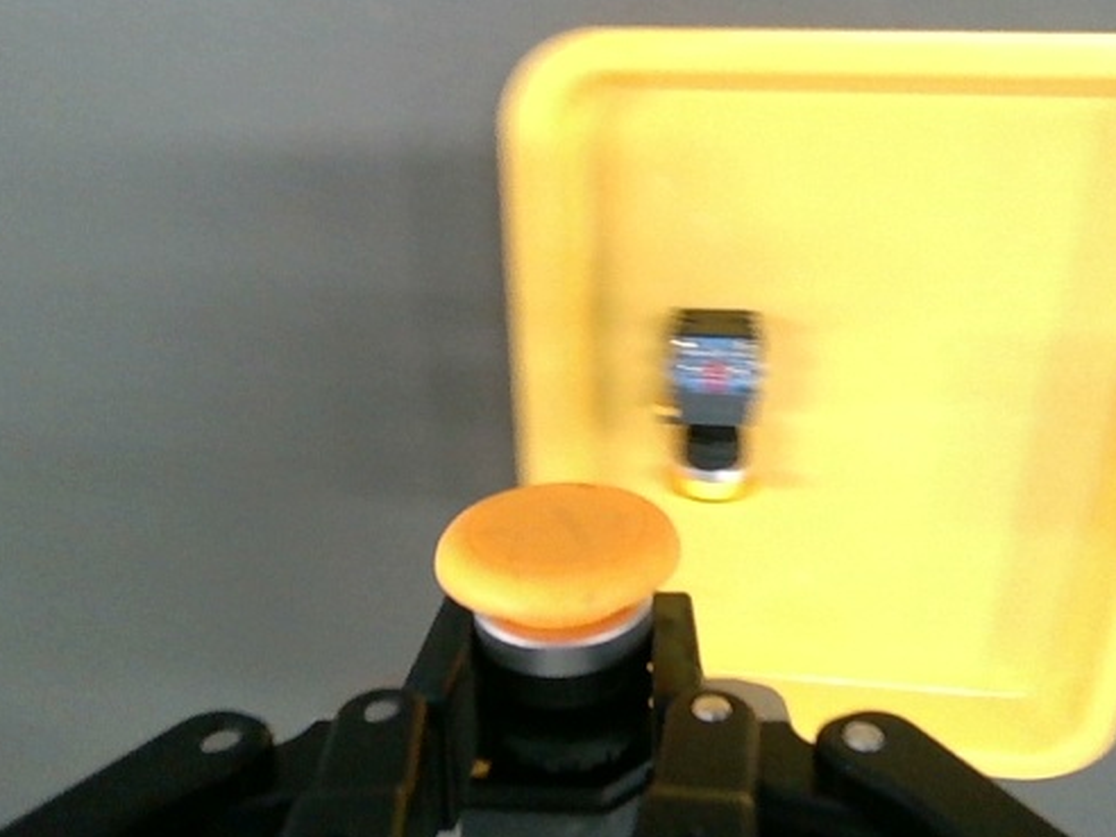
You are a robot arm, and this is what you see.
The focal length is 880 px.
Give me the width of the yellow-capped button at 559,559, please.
3.8 cm
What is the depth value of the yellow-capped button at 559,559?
13.6 cm
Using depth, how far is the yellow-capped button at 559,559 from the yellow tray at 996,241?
26.6 cm
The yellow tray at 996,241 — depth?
33.8 cm
